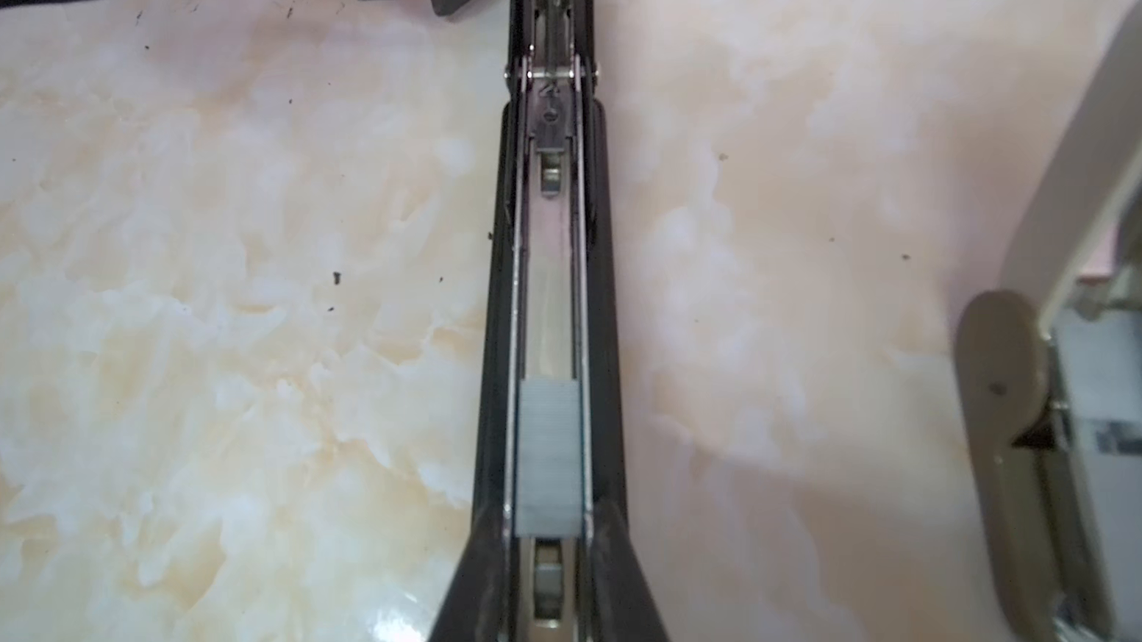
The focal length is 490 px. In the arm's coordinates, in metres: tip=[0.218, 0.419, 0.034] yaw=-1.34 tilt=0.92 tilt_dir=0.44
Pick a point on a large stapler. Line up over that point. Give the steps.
Large stapler: at (1093, 362)
Going straight down, the gripper lands at: (537, 532)
Offset right in the picture ≈ 0.101 m
Offset up in the picture ≈ 0.026 m
Picture right, in the arm's axes = (cos(yaw), sin(yaw)) = (cos(-1.34), sin(-1.34)) = (0.229, -0.973)
Picture up, in the arm's axes = (-sin(yaw), cos(yaw)) = (0.973, 0.229)
Move = offset right × picture right + offset up × picture up = 0.101 × (0.229, -0.973) + 0.026 × (0.973, 0.229) = (0.048, -0.092) m
Goal = tip + move = (0.218, 0.419) + (0.048, -0.092) = (0.266, 0.327) m
Length of the move = √(0.048² + (-0.092)²) = 0.104 m
Lined up to begin with (within 0.02 m)? 0.104 ≥ 0.02, so no
